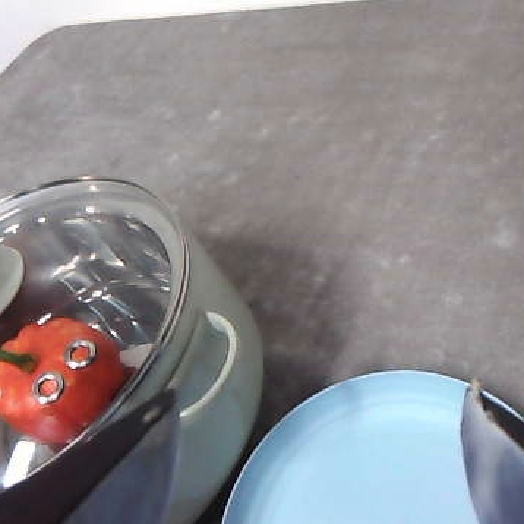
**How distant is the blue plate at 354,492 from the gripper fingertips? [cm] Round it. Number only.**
29

